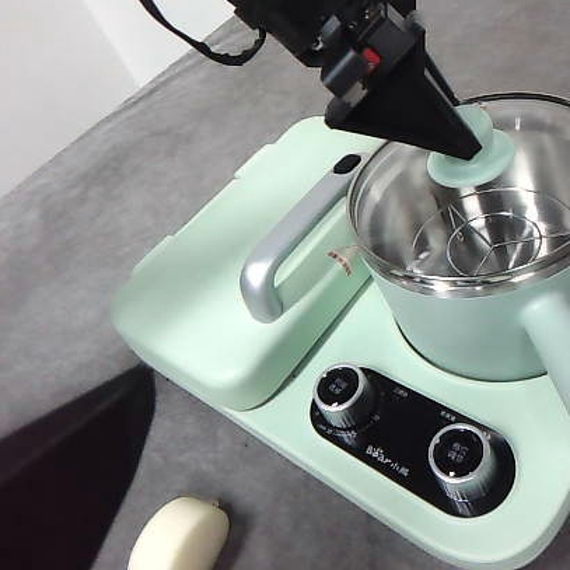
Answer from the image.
1. Move the end effector until it points at the black control strip at 391,443 — how far in each direction, sideways and vertical? In cm, please.
right 0.6 centimetres / down 16.9 centimetres
2. Would a 40 centimetres advance of the TCP along its approach vector fall short of the black control strip at 391,443?
no
